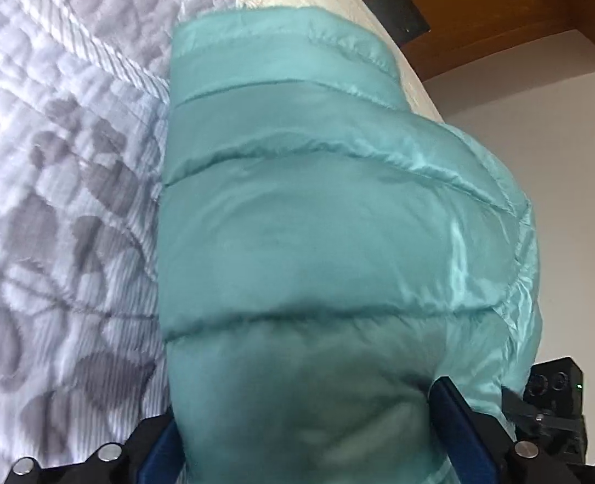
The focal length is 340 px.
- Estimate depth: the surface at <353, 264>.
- 0.101 metres
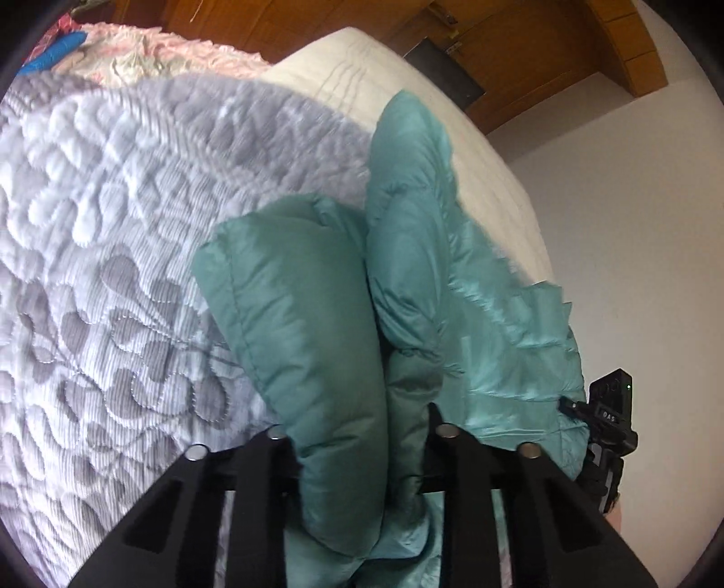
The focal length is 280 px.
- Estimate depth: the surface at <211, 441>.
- 0.103 metres
